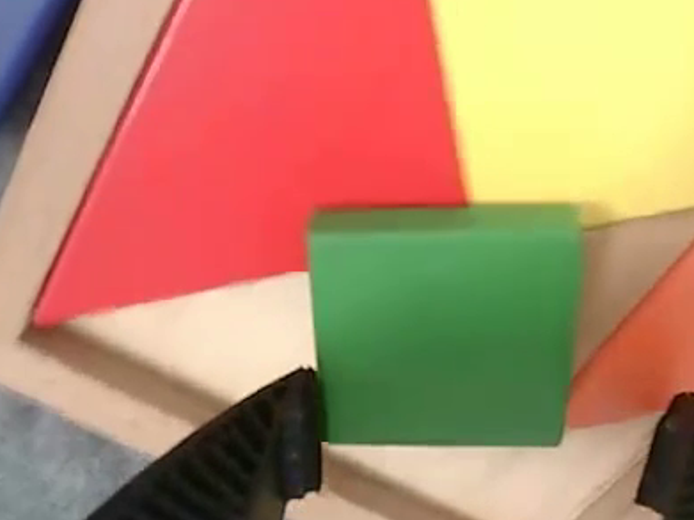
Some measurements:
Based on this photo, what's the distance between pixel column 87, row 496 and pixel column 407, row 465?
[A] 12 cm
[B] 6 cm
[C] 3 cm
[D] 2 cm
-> [B] 6 cm
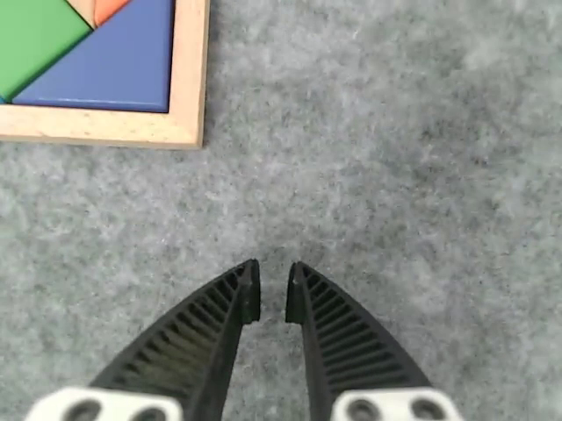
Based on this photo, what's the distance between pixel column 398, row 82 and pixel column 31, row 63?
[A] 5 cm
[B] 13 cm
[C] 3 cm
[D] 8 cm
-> [B] 13 cm
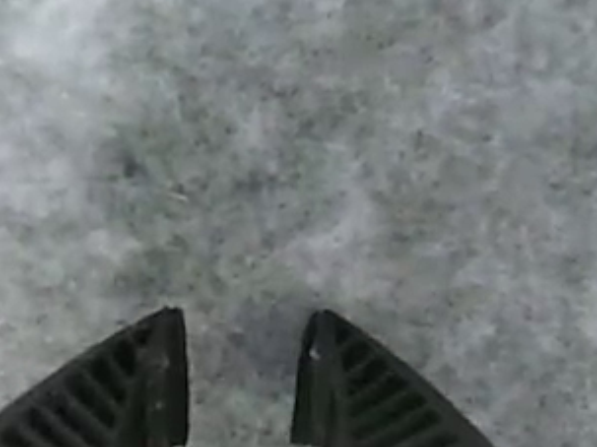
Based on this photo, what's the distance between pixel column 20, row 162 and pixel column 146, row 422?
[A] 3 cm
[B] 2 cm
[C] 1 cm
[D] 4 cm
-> [D] 4 cm
